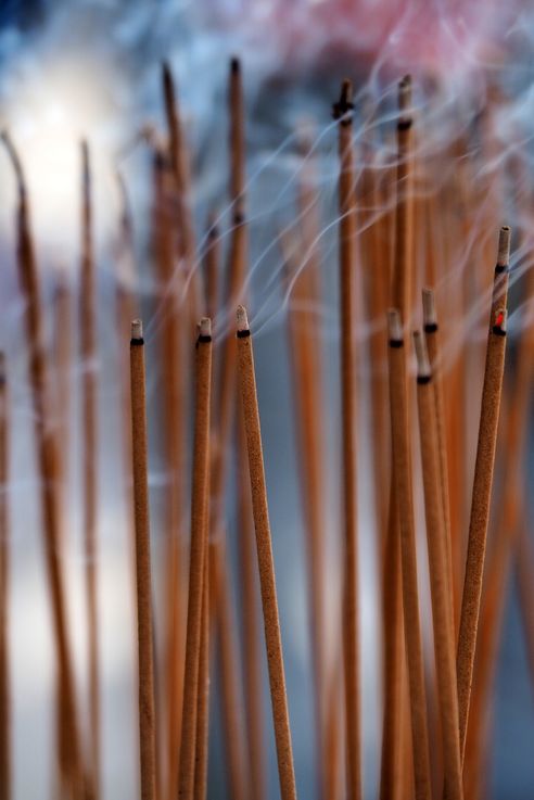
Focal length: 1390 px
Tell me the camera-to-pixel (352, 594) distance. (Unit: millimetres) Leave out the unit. 325
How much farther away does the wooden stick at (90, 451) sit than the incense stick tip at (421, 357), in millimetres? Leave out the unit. 118
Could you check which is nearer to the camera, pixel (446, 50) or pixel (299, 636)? pixel (446, 50)
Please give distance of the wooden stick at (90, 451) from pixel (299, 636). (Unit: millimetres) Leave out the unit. 162
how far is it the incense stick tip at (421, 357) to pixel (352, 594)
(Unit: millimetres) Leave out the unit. 89
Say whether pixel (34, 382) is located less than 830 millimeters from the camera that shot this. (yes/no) yes
